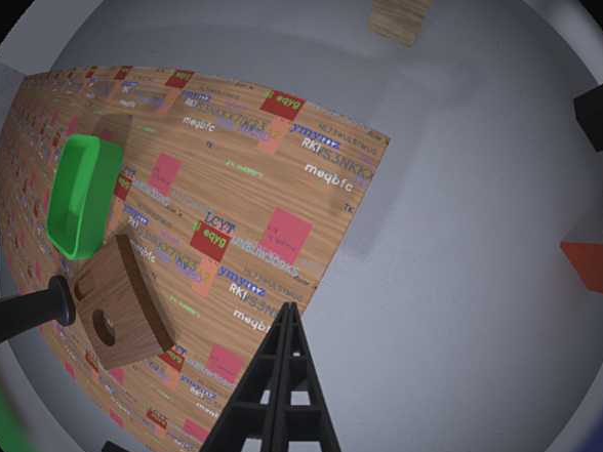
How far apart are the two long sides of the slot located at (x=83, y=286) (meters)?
approximately 0.03 meters
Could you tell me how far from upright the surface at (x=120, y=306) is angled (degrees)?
approximately 90°
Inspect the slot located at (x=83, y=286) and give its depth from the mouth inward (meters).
approximately 0.01 meters
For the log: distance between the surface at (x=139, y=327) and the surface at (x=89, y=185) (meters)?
approximately 0.17 meters
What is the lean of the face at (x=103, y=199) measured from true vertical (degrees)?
approximately 0°
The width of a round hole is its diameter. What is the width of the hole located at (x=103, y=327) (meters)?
approximately 0.05 meters
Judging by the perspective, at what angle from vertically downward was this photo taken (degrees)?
approximately 5°
